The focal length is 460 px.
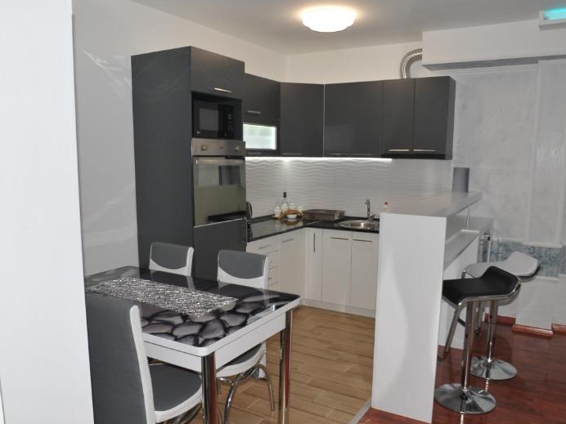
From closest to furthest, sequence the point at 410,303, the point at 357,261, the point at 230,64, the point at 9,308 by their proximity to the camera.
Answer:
the point at 9,308 → the point at 410,303 → the point at 230,64 → the point at 357,261

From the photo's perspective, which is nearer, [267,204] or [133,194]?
[133,194]

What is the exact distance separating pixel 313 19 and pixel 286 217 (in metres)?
2.28

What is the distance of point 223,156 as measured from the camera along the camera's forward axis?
3922 millimetres

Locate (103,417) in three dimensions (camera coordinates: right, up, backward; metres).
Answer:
(-0.79, -0.90, -2.00)

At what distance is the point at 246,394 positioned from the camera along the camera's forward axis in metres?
3.20

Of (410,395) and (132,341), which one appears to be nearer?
(132,341)

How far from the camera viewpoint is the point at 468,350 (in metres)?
2.98

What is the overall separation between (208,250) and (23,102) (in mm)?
2575

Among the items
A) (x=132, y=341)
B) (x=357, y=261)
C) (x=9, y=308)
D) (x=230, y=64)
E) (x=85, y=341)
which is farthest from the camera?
(x=357, y=261)

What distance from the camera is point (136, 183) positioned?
3.94 m

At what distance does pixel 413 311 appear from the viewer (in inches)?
113

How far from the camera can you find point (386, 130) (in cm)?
481

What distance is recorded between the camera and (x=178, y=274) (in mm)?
3130

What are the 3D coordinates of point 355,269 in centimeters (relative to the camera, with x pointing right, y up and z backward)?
(75, -60, -470)

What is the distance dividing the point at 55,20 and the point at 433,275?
233 centimetres

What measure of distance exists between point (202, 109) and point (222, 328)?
212 cm

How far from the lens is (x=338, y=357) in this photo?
3777 mm

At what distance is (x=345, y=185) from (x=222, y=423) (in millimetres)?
3414

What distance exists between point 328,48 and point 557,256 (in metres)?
3.31

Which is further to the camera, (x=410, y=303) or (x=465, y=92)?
(x=465, y=92)

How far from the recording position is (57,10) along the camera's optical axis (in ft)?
4.45

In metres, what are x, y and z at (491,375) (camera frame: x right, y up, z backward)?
(1.63, -1.28, -3.46)
